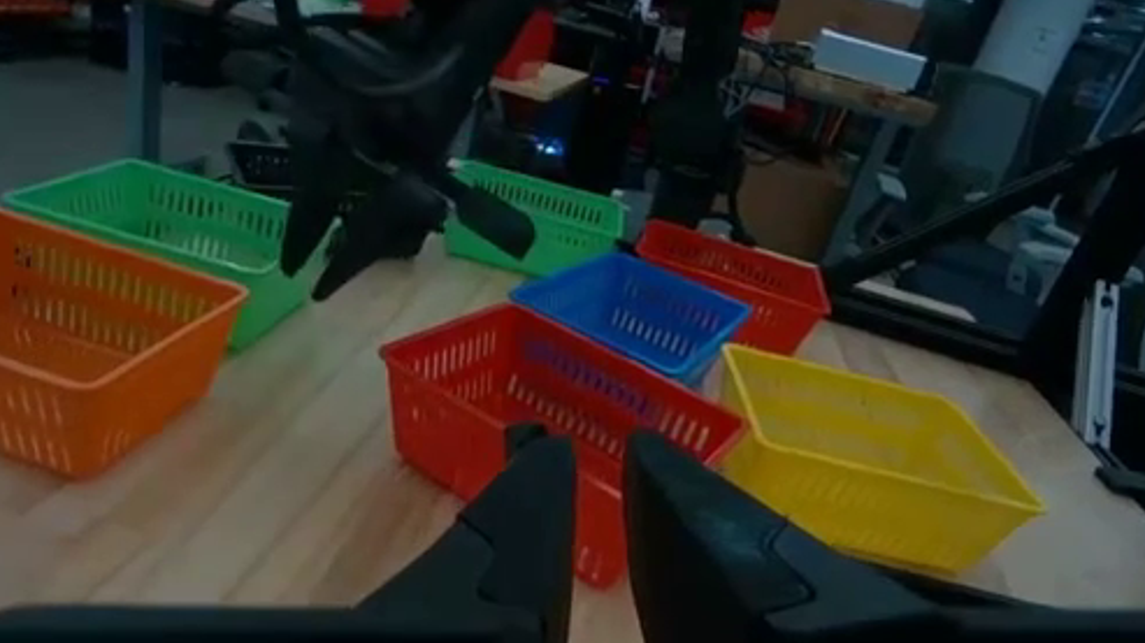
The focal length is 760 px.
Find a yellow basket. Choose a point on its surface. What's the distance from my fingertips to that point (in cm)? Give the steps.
Where the fingertips would meet: pixel (608, 472), depth ≈ 11.0 cm
Yellow basket: pixel (909, 521), depth ≈ 38.9 cm
Ahead = object depth - fingertip depth = 38.9 - 11.0 = 27.9 cm
Right of the fingertips ≈ 18.2 cm
Down from the fingertips ≈ 7.5 cm
Total distance = sqrt(ahead^2 + right^2 + down^2) = sqrt(27.9^2 + 18.2^2 + 7.5^2) = 34.1 cm
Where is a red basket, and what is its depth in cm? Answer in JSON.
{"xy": [495, 370], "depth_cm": 43.8}
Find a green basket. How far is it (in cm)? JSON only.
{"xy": [159, 212], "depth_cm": 55.9}
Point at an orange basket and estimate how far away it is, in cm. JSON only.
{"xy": [5, 330], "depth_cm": 40.9}
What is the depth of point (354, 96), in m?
0.342
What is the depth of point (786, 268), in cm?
66.9
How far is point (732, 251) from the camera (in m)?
0.683
